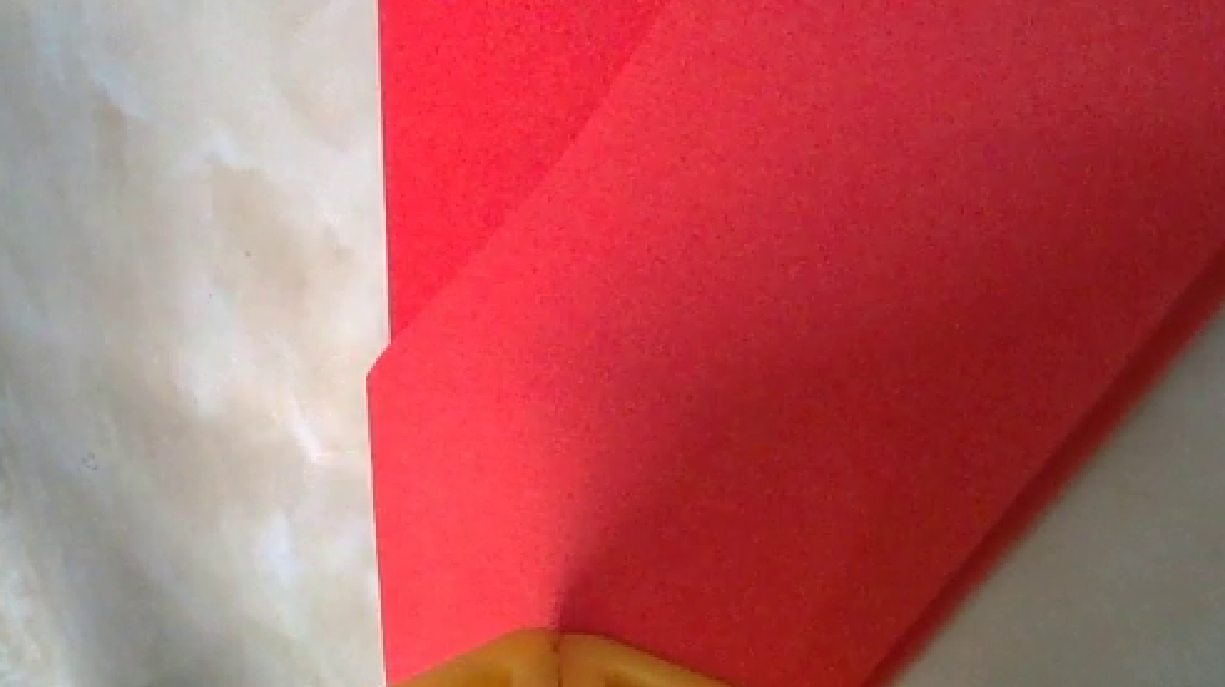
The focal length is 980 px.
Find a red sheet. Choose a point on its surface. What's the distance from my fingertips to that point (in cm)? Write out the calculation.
Where the fingertips would meet: pixel (562, 684), depth ≈ 9.3 cm
Red sheet: pixel (994, 78), depth ≈ 5.4 cm
Ahead = object depth - fingertip depth = 5.4 - 9.3 = -3.9 cm
Right of the fingertips ≈ 2.4 cm
Down from the fingertips ≈ -4.8 cm
Distance = √(ahead² + right² + down²) = √((-3.9)² + 2.4² + (-4.8)²) = 6.6 cm
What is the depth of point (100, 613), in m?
0.202
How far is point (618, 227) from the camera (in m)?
0.076
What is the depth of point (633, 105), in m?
0.073
